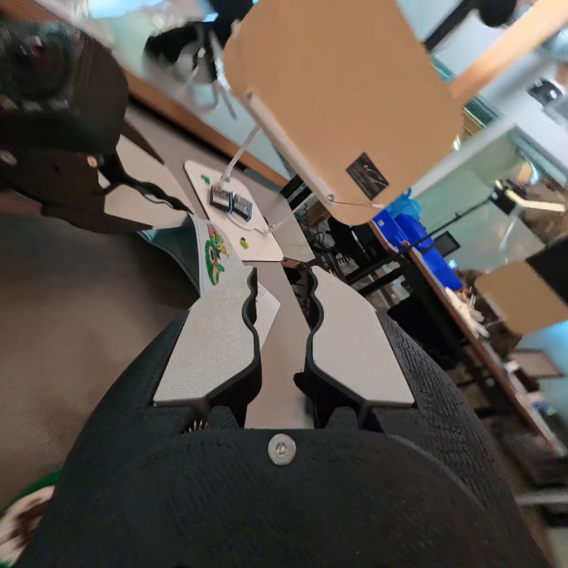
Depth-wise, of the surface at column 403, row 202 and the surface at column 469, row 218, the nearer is the surface at column 403, row 202.
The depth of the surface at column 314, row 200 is 3.49 m.
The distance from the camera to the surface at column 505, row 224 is 2.91 m.
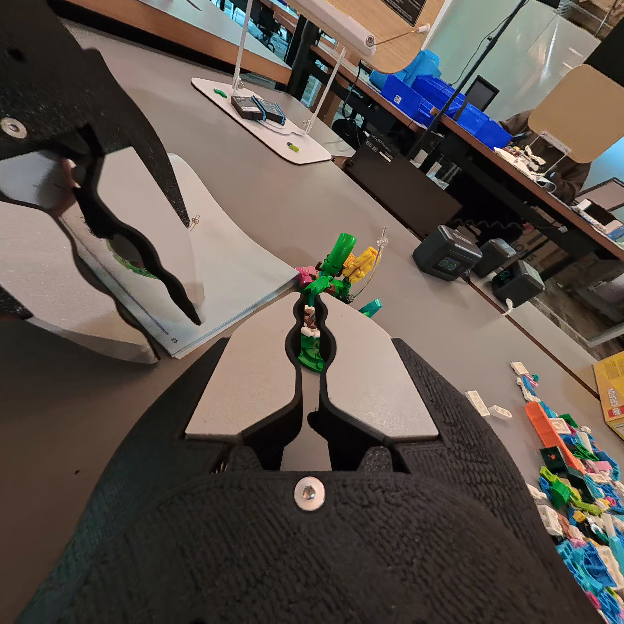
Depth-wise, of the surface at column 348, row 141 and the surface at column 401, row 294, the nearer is the surface at column 401, row 294.
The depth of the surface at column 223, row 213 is 0.25 m.
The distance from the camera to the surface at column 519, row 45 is 2.55 m.
